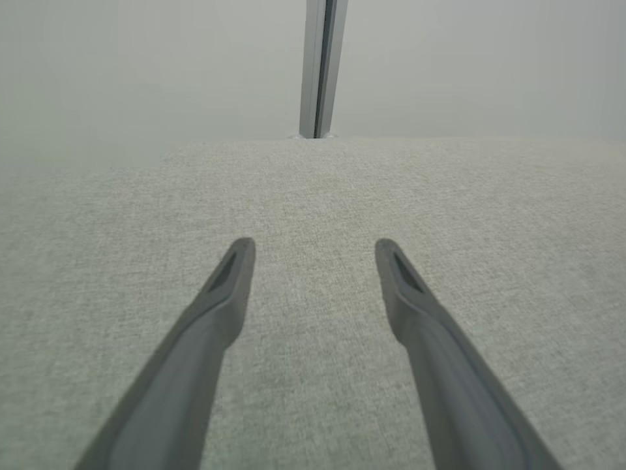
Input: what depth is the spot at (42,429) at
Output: Looking through the camera, the spot at (42,429) is about 10.3 centimeters away.
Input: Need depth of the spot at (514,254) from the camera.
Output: The z-distance from the camera to the spot at (514,254) is 18.4 centimeters.
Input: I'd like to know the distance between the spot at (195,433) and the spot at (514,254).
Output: The vector from the spot at (195,433) to the spot at (514,254) has a length of 19.0 centimeters.
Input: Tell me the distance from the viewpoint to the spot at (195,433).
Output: In this image, the depth of the spot at (195,433) is roughly 6.3 centimeters.
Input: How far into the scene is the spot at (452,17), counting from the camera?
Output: In this image, the depth of the spot at (452,17) is roughly 52.4 centimeters.
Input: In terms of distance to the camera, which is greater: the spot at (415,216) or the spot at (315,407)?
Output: Out of the spot at (415,216) and the spot at (315,407), the one further from the camera is the spot at (415,216).
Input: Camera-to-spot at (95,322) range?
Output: The camera is separated from the spot at (95,322) by 13.3 centimeters.
